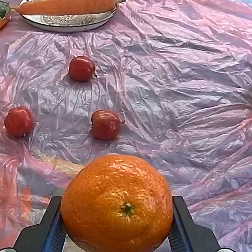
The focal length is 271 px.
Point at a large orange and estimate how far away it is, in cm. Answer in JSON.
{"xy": [118, 208], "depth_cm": 9.1}
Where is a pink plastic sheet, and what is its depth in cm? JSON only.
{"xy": [157, 83], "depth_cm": 35.9}
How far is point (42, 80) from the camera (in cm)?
34.3
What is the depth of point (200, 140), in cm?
30.6
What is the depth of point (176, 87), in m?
0.36
